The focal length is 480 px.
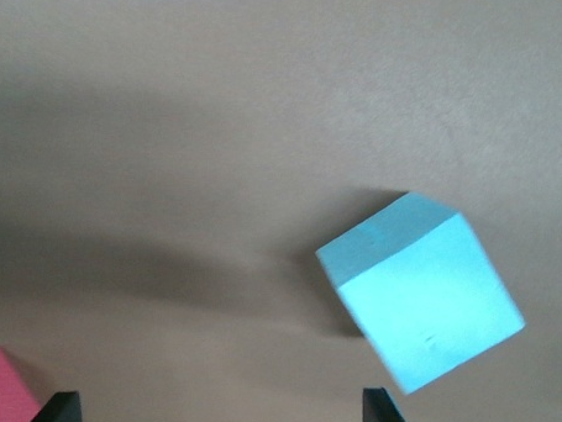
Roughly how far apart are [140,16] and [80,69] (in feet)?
0.13

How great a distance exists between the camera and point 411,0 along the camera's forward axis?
0.768 feet

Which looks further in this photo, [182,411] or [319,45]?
[182,411]

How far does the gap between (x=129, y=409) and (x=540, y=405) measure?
0.24 meters

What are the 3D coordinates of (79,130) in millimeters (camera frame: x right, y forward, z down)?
(-101, 235, -41)

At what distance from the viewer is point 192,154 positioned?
0.24m

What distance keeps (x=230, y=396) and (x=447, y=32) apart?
224 mm

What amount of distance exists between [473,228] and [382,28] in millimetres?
114

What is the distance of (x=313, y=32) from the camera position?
9.21 inches

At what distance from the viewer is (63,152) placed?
23.7 cm

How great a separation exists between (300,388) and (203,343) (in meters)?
0.06

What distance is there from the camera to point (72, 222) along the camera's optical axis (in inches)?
9.59

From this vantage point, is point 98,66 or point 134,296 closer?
point 98,66

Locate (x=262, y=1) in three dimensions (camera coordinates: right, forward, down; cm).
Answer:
(-0.9, 22.9, -10.0)

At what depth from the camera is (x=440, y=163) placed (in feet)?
0.82

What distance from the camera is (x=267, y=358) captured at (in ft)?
0.87

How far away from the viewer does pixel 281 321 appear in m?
0.26

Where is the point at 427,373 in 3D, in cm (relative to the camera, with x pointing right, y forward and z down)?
(6.4, 21.0, 7.1)

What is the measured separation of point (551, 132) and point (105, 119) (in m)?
0.23

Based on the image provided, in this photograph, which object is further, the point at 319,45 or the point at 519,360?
the point at 519,360

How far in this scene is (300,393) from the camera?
0.27 metres
